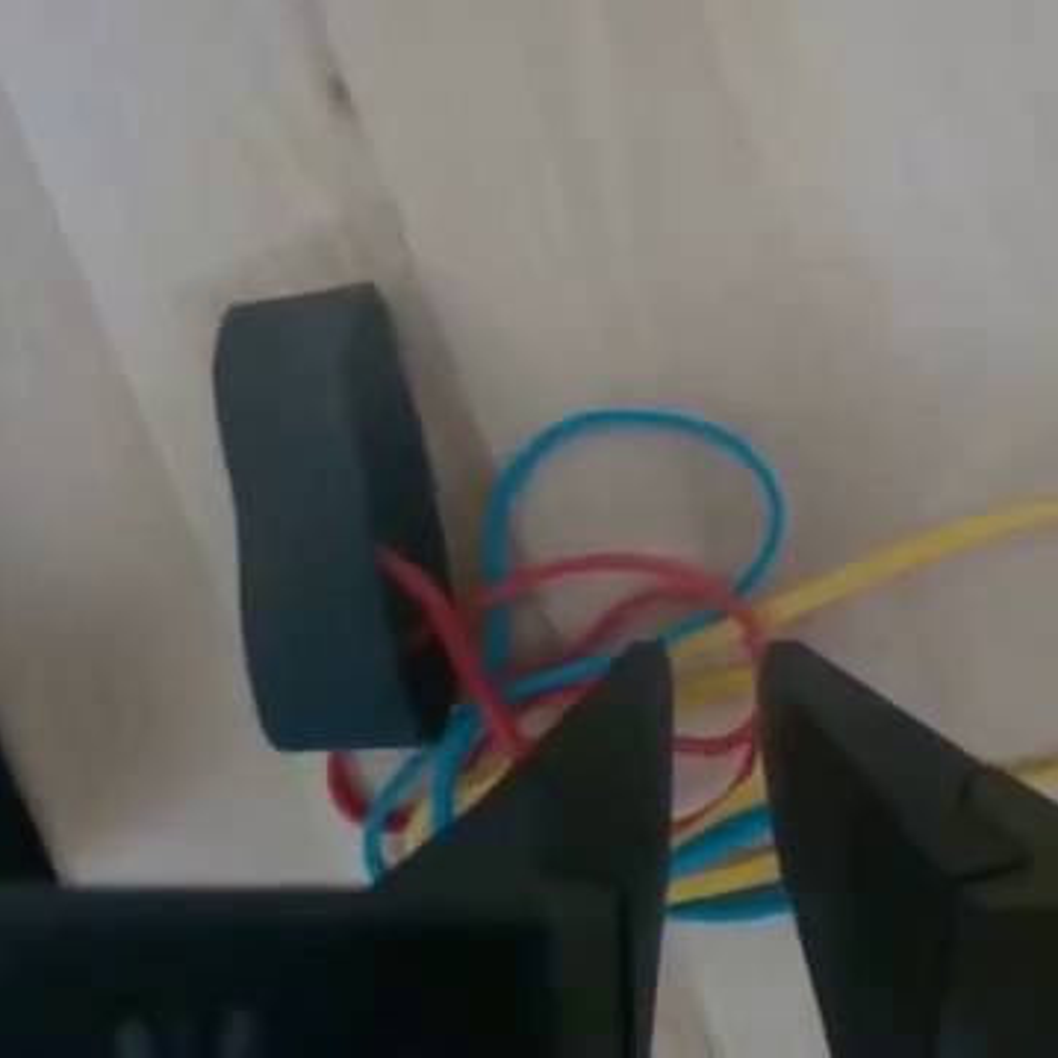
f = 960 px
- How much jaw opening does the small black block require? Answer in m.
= 0.025
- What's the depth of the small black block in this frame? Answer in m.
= 0.120
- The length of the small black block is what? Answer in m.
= 0.059
